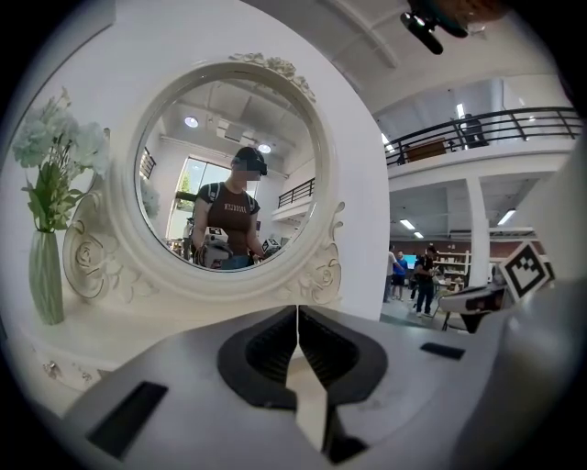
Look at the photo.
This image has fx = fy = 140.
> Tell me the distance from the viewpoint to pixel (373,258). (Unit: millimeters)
587 mm.
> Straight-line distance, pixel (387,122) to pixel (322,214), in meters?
5.152 m.
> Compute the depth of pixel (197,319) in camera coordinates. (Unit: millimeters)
198 mm.
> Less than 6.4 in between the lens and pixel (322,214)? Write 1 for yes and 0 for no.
0
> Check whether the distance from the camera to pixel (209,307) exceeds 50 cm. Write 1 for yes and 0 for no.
0
